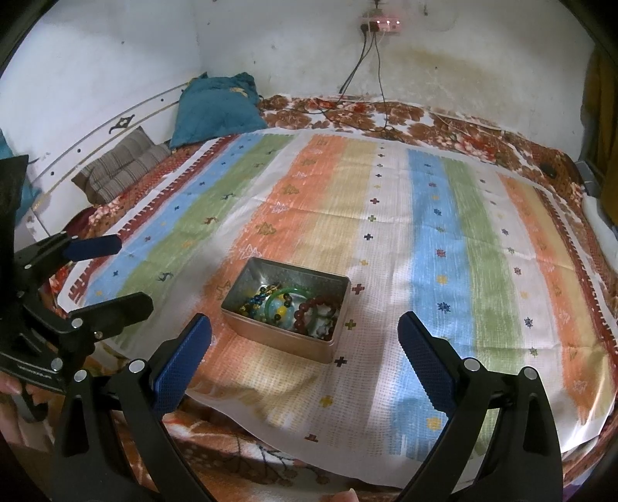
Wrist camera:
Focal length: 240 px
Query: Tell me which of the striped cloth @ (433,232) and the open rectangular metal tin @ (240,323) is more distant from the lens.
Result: The striped cloth
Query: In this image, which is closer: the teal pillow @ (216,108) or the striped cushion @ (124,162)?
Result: The striped cushion
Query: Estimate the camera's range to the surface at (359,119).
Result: Roughly 0.822m
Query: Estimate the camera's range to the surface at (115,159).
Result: Roughly 0.595m
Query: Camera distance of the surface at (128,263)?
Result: Roughly 0.397m
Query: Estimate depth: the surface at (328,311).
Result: Roughly 0.322m
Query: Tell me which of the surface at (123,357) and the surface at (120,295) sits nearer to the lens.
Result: The surface at (123,357)
